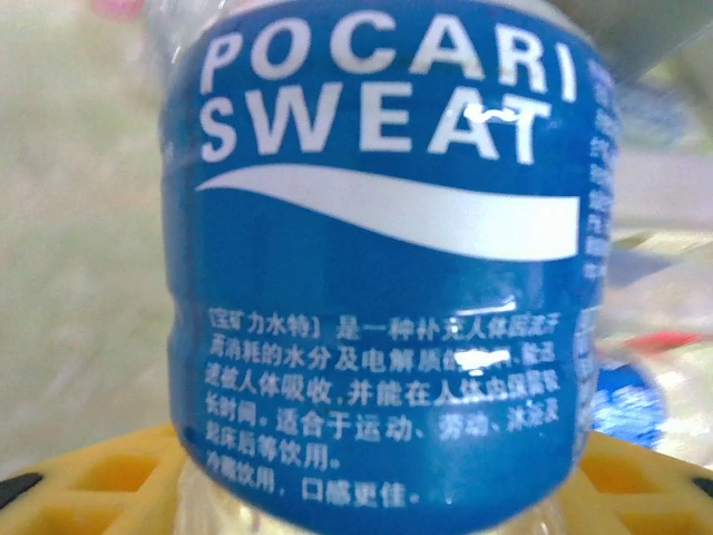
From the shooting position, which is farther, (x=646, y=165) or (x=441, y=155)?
(x=646, y=165)

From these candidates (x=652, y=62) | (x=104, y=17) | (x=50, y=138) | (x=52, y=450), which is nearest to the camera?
(x=52, y=450)

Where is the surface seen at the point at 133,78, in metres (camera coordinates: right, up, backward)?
(-0.112, 0.095, -0.218)

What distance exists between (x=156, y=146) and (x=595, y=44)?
0.29 meters

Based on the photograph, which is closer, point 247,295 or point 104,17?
point 247,295

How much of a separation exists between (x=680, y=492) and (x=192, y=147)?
0.289 feet

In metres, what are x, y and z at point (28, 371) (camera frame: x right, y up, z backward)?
(-0.122, -0.039, -0.161)

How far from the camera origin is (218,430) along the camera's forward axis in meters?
0.06

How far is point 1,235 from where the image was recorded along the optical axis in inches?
6.81

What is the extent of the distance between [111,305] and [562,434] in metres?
0.17

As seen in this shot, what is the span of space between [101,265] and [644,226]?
27.7 cm

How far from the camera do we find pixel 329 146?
5.3cm

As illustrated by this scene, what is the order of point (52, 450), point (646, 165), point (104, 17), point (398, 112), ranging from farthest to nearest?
point (646, 165)
point (104, 17)
point (52, 450)
point (398, 112)

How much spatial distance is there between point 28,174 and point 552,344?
214mm

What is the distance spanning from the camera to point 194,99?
6.1 cm

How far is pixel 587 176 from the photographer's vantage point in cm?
6.2

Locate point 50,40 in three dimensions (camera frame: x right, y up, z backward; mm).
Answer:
(-148, 109, -209)

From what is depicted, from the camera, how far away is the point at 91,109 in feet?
0.67

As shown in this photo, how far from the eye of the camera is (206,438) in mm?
62

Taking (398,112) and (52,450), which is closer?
(398,112)

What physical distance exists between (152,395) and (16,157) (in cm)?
11.8

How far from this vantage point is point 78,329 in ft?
0.56

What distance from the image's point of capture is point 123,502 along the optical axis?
0.06 m
